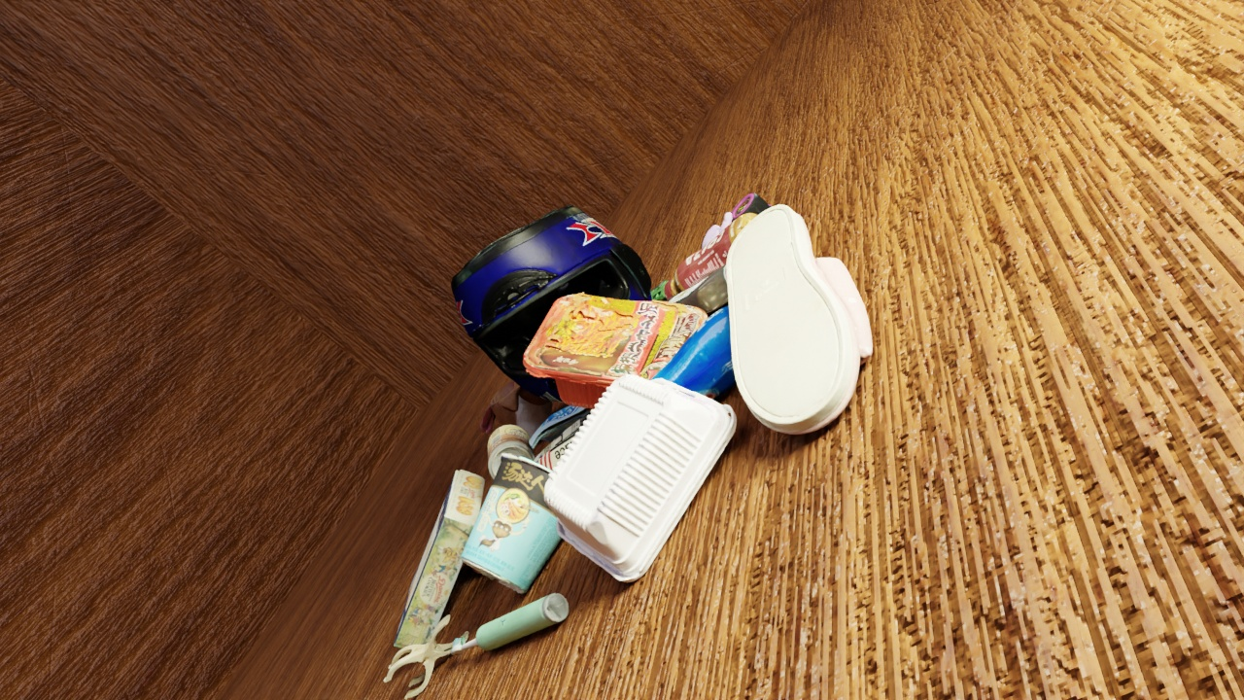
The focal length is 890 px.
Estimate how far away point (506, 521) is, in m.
1.148
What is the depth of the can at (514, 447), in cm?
113.7
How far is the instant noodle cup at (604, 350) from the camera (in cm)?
99.9
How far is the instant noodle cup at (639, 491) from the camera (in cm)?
77.2
